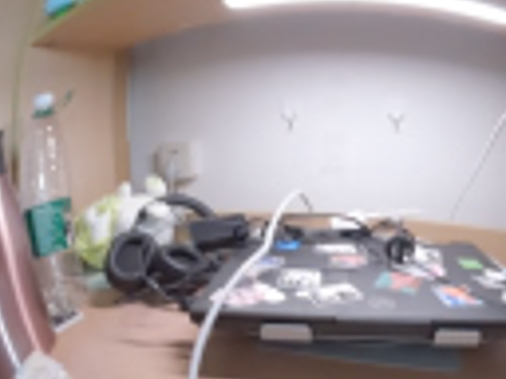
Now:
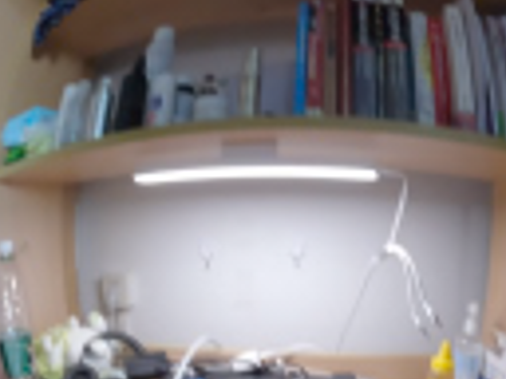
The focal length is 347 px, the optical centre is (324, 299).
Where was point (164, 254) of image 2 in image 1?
[237, 116]
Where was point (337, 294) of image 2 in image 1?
[440, 164]
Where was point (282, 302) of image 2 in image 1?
[378, 168]
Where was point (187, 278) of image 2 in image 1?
[265, 141]
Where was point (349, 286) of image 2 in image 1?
[453, 157]
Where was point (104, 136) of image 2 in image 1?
out of view
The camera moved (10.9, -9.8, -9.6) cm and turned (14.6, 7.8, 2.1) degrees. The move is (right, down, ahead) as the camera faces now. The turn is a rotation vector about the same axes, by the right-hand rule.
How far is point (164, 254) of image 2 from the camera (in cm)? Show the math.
Match in image 1: (237, 116)
Lens distortion: too large to triangulate
Depth by eye ≈ 79.2 cm
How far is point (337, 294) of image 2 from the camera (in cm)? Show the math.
Match in image 1: (440, 164)
Lens distortion: too large to triangulate
Depth by eye ≈ 83.5 cm
